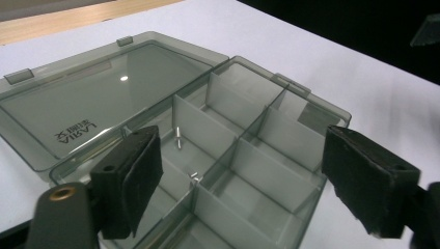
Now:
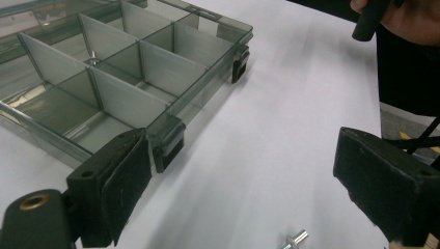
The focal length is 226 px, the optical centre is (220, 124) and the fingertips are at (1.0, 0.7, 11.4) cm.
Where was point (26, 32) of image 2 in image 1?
[128, 124]
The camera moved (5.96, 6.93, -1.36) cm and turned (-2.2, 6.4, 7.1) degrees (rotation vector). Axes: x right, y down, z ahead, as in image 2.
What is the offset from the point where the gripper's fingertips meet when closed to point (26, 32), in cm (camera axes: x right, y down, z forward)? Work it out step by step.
Match in image 1: (128, 124)
Lens distortion: small
With the camera's turn undone = (128, 124) rotated by (2.2, -6.4, -7.1) degrees = (97, 129)
Disparity in y = 129 - 32 = 97 px
Pixels from centre = 129 - 124 = 5 px
Depth = (focal length · move down - pixels from centre · move ahead) / disparity = (226 · 6.93 - 5 · (-1.36)) / 97 = (1566.18 - (-6.8)) / 97 = 1572.98 / 97 = 16.2 cm
Right of the camera = (x - centre x) · depth / focal length = (26 - 220) · 16.2 / 226 = -13.9 cm
Down from the camera = (y - centre y) · depth / focal length = (32 - 124) · 16.2 / 226 = -6.6 cm
From the fingertips = (right, down, depth) - fingertips = (-13.9, -6.6, 16.2) - (1.0, 0.7, 11.4) = (-14.9, -7.3, 4.8) cm
Would closing now pinch that exact spot? no
